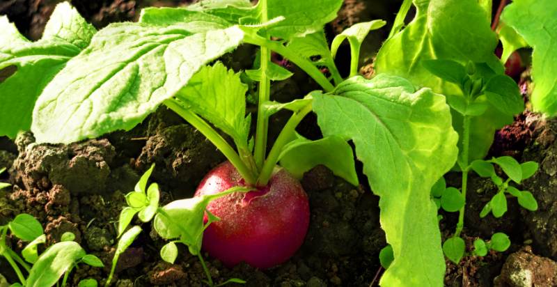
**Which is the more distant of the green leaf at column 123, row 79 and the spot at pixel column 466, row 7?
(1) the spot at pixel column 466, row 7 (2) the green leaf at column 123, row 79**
1

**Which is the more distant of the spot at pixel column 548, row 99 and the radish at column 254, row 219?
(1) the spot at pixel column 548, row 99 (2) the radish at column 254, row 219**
2

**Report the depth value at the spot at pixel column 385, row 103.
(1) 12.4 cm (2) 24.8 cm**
2

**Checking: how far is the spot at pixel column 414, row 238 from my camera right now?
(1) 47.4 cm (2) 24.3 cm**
2

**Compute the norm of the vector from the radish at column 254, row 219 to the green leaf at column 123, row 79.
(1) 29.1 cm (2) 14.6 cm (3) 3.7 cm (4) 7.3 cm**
4

